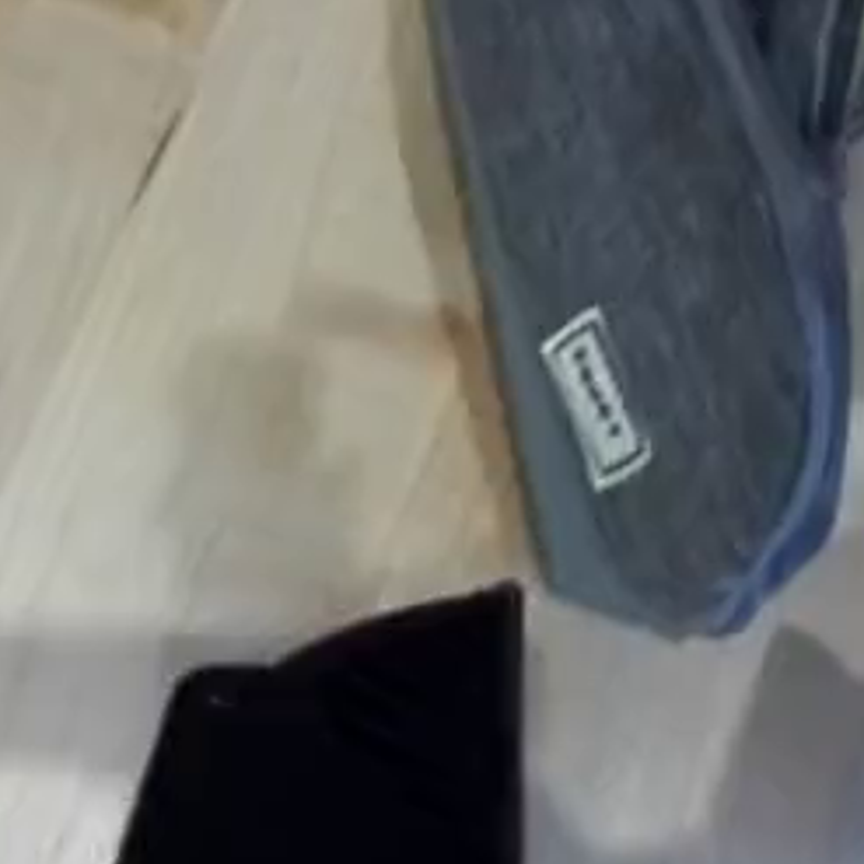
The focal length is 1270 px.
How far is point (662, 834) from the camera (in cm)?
31.7
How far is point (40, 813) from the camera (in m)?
0.285
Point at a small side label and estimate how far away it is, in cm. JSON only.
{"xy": [582, 362], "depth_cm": 29.4}
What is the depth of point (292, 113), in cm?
33.5
